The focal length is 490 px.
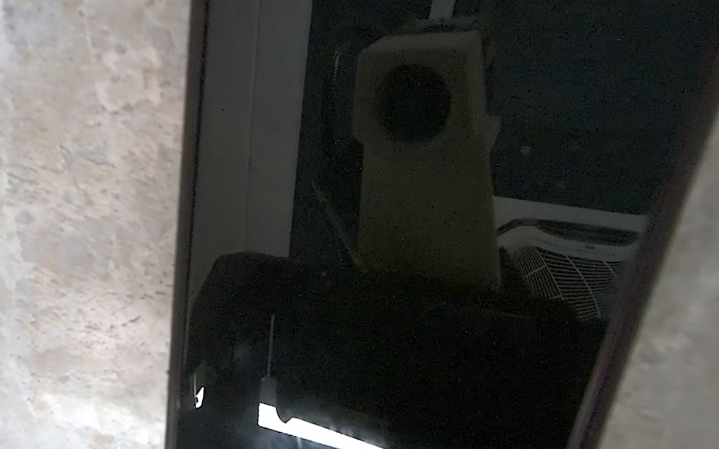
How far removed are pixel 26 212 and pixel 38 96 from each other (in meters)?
0.024

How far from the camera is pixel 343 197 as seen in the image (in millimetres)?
83

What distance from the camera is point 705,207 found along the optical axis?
0.087m

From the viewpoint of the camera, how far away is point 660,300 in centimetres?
9.0

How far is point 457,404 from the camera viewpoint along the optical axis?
88 millimetres

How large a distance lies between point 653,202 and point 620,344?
0.021m

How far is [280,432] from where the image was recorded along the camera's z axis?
3.65 inches

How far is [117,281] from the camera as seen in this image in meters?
0.098

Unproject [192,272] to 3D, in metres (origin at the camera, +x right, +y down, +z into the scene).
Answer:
(-0.032, 0.009, 0.088)

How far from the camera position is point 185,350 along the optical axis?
0.299 feet

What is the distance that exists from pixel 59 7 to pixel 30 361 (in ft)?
0.243

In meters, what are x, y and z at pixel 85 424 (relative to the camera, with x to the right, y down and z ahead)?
(-0.066, 0.045, 0.105)

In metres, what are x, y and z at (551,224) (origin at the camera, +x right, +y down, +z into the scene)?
(0.028, 0.000, 0.081)

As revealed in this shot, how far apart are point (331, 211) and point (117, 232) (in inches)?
1.86

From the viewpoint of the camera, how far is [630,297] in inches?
3.22

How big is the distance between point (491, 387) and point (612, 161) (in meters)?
0.038

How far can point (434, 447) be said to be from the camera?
0.090 m
